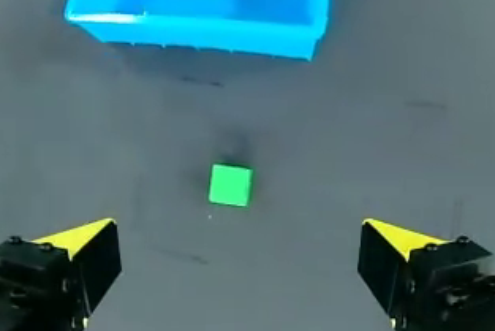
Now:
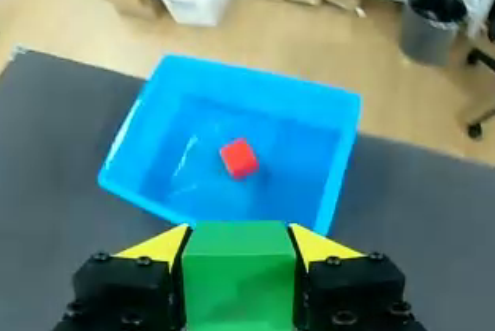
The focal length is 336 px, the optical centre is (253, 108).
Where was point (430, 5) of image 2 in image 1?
out of view
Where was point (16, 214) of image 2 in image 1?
out of view
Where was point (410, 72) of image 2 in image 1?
out of view
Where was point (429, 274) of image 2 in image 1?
[436, 60]
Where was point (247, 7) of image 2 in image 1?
out of view
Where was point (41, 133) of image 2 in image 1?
out of view
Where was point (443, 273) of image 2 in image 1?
[449, 58]
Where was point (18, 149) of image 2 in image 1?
out of view
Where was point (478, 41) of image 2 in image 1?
out of view
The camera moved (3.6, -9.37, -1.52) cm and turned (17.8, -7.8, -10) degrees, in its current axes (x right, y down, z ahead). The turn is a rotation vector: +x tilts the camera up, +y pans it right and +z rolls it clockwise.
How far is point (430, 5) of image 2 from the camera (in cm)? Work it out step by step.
Same point in image 1: out of view, so can't triangulate
Depth by eye: about 115.6 cm
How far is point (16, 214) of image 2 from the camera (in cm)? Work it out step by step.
Same point in image 1: out of view, so can't triangulate
Depth by eye: about 37.0 cm
